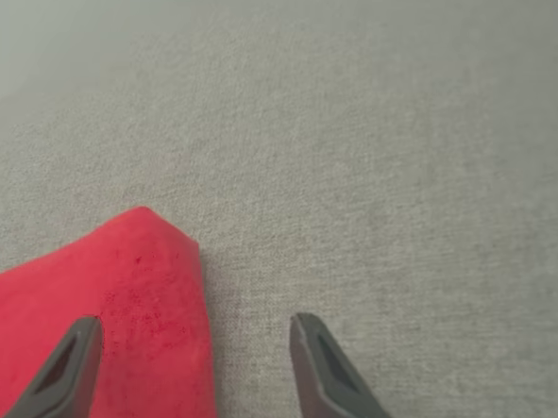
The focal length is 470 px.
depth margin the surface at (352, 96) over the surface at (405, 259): 0.06 m
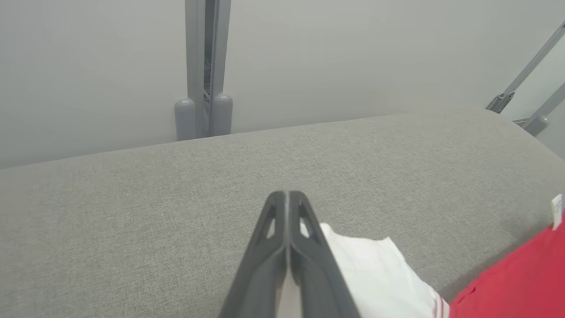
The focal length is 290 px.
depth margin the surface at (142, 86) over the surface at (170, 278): 0.31 m
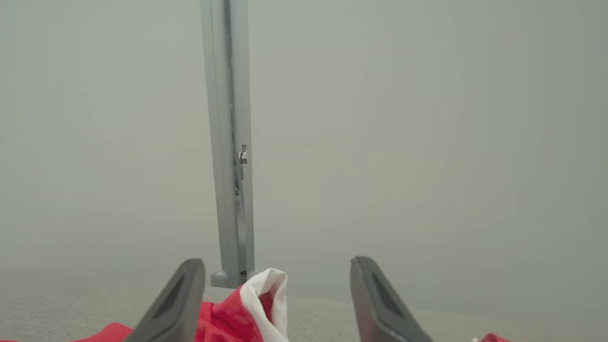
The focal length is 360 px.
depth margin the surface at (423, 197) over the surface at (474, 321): 0.24 m
